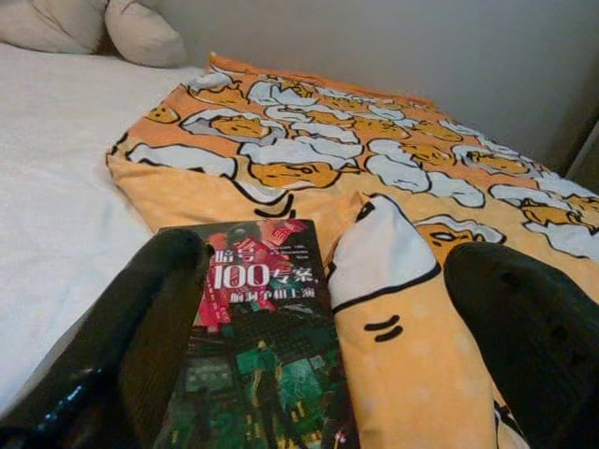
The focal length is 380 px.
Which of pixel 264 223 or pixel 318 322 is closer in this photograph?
pixel 318 322

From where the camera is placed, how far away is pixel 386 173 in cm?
60.2

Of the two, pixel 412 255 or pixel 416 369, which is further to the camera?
pixel 412 255

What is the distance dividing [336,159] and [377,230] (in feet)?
1.106

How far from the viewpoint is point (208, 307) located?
27.1 cm

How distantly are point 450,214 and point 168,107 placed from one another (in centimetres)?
52.7

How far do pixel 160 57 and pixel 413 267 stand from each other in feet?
3.312

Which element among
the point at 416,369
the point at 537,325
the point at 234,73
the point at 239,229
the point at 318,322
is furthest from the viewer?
the point at 234,73

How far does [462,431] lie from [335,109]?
832 millimetres

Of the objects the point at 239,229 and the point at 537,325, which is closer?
the point at 537,325

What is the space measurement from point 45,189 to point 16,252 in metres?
0.117

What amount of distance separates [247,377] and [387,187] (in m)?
0.386

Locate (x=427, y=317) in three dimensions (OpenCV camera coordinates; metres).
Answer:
(0.082, 0.062, 0.239)

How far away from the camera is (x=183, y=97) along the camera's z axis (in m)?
0.780

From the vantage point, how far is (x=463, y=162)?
0.732m

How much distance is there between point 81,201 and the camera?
1.297 ft

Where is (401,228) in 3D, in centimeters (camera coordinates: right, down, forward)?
(8.3, 0.7, 30.6)

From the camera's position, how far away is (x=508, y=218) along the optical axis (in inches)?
20.36

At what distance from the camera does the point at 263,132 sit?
67.6cm

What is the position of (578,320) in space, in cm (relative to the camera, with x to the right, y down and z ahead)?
(4.6, 1.6, 6.2)

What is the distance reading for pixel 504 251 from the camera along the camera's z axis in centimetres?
8.6

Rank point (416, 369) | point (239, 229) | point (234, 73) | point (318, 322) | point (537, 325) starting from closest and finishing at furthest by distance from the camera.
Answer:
point (537, 325) → point (416, 369) → point (318, 322) → point (239, 229) → point (234, 73)

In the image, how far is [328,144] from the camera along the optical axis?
2.243 ft
